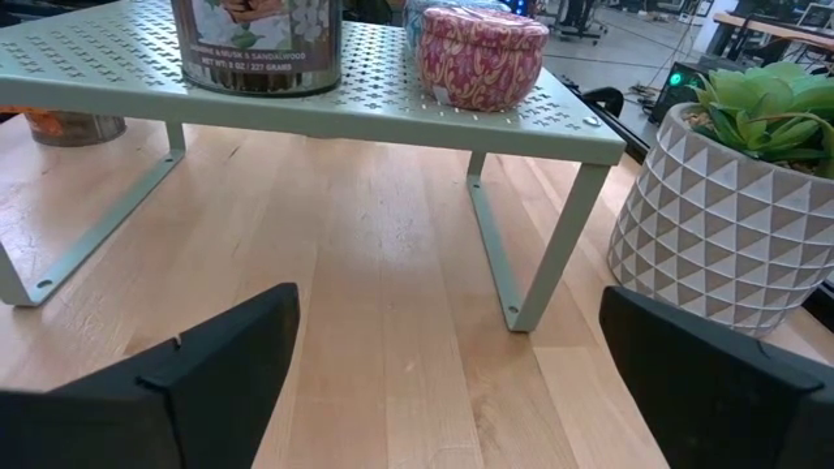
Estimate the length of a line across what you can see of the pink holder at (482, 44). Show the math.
Physical size ≈ 5.8 cm
Opposite edges: (418, 50), (539, 68)
Size in pixels = √((539 - 418)² + (68 - 50)²) = 122 px
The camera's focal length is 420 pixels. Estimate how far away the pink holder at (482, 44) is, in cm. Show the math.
Depth = focal length × physical size / size in pixels = 420 × 5.8 / 122 = 20.0 cm
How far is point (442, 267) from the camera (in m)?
0.318
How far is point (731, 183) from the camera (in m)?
0.242
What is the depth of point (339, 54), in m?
0.201
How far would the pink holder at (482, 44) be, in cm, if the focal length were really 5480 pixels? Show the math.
Depth = focal length × physical size / size in pixels = 5480 × 5.8 / 122 = 260.5 cm
